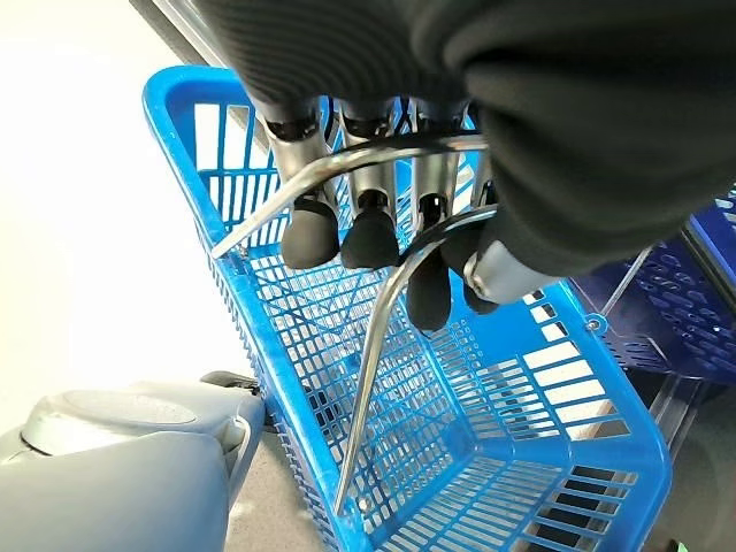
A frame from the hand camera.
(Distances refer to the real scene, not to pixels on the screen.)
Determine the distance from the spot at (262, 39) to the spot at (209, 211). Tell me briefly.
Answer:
My estimate is 0.17 meters.
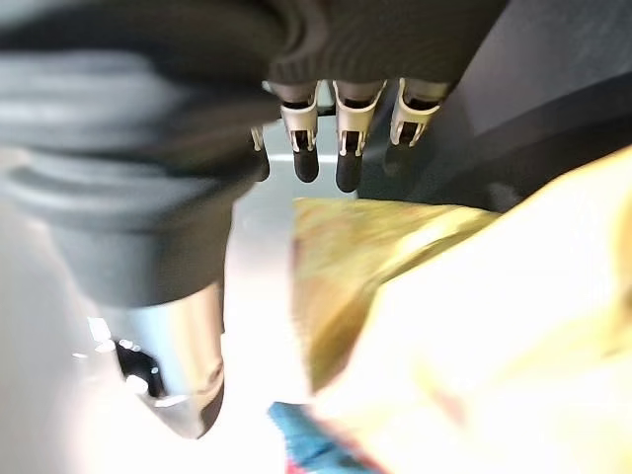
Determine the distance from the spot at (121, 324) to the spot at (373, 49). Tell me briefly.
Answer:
My estimate is 0.08 meters.
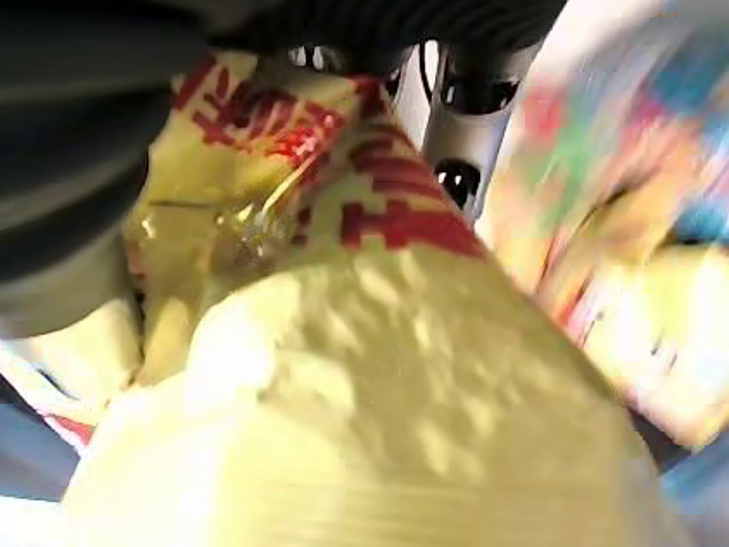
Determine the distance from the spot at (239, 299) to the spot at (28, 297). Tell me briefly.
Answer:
My estimate is 0.03 meters.
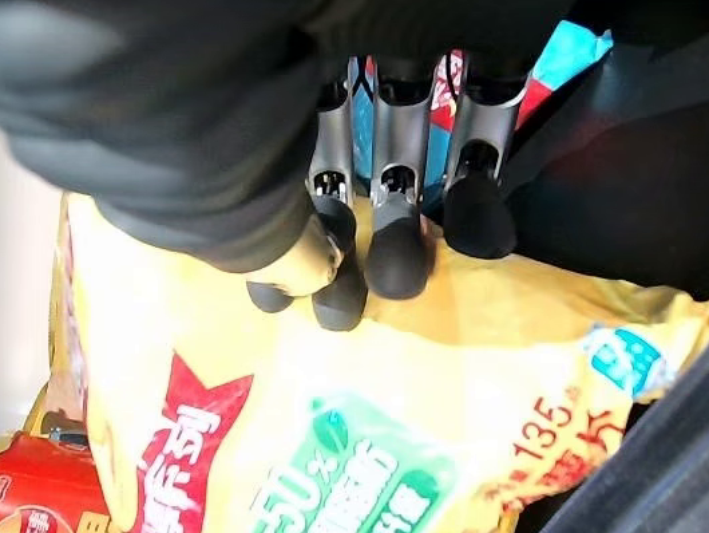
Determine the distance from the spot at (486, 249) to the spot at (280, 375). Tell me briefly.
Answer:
My estimate is 0.07 meters.
